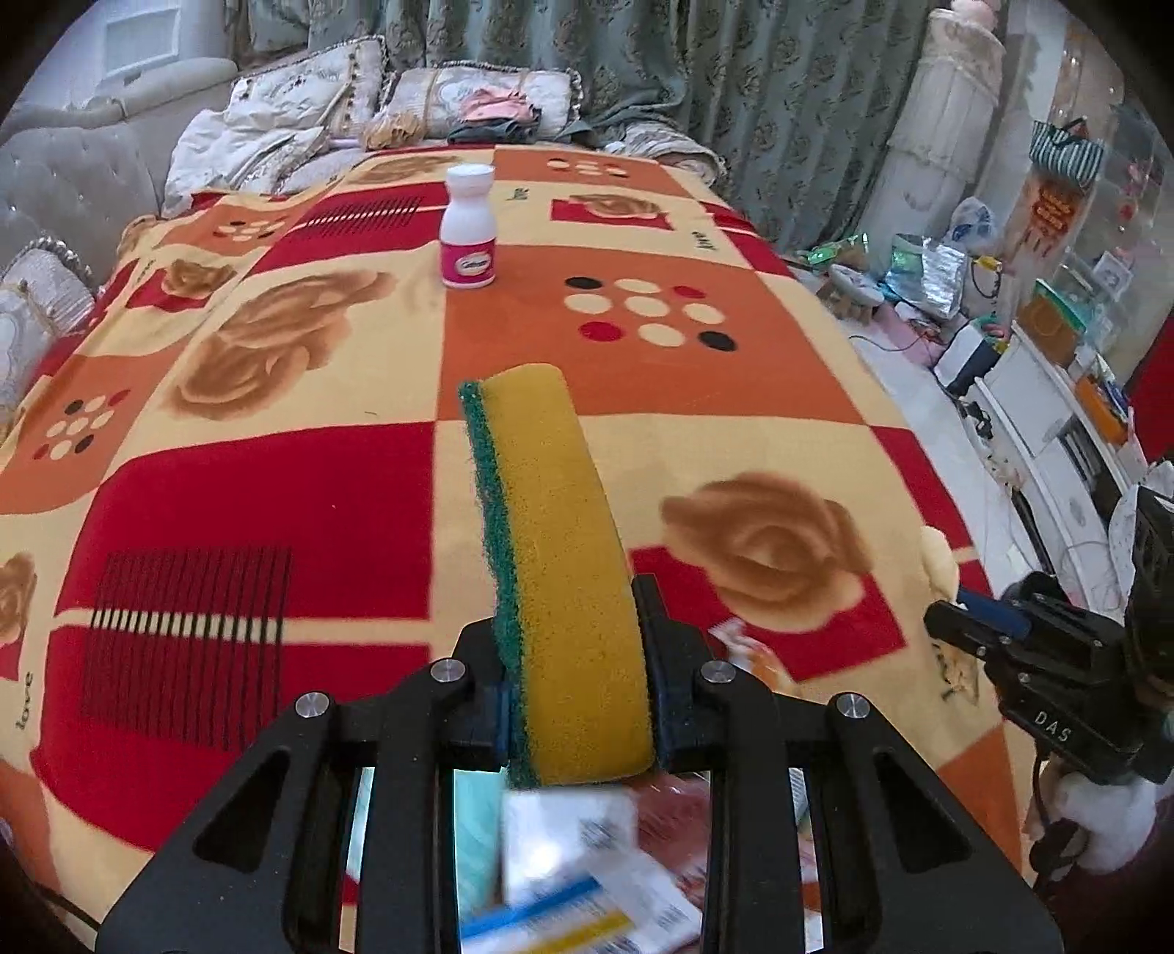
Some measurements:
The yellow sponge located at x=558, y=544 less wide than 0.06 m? Yes
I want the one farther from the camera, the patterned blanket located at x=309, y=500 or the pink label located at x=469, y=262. The pink label
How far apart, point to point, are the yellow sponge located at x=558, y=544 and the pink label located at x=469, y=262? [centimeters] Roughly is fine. 33 cm
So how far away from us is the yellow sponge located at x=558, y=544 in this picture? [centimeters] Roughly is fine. 9 cm
